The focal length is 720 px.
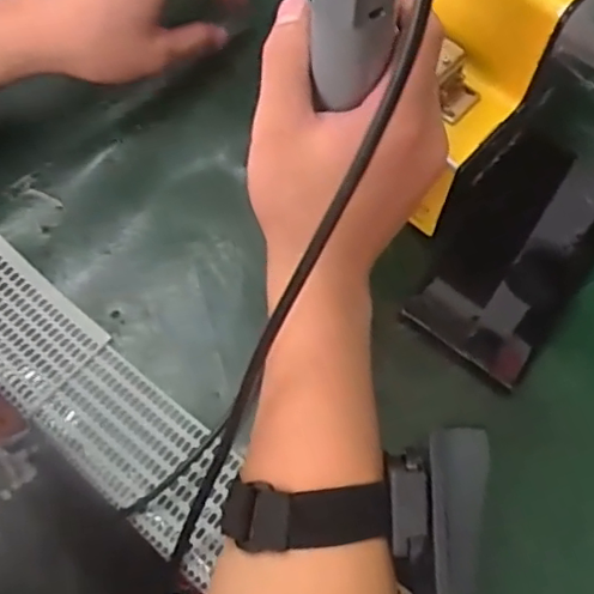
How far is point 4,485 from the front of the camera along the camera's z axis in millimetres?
545

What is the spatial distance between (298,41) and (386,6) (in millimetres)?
52

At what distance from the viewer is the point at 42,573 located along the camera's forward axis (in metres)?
0.527

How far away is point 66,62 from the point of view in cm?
40.2

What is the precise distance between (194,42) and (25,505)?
0.353 m

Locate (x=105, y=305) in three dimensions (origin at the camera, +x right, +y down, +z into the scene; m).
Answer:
(-0.106, 0.005, 0.408)

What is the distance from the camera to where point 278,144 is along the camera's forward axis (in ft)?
1.004

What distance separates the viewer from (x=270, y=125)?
303 mm

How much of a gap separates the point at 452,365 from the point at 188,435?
0.146 meters

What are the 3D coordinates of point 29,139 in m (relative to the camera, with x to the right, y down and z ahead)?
(-0.174, -0.102, 0.469)

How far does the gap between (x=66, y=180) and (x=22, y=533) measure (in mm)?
266

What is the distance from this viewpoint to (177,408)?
1.261 feet

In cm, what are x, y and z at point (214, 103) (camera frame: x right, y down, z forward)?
(-5.4, -12.8, 47.2)

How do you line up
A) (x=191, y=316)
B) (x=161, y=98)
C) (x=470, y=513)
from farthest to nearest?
(x=161, y=98), (x=191, y=316), (x=470, y=513)

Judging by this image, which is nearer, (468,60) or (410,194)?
(410,194)

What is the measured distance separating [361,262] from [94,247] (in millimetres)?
185

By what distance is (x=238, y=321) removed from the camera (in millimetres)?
412

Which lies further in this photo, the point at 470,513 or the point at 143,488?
the point at 143,488

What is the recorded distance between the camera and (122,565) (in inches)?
21.37

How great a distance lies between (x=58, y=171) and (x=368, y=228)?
0.751ft

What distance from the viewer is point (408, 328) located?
0.412 meters

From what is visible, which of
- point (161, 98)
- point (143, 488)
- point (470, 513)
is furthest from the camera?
point (161, 98)

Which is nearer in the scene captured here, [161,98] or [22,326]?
[22,326]
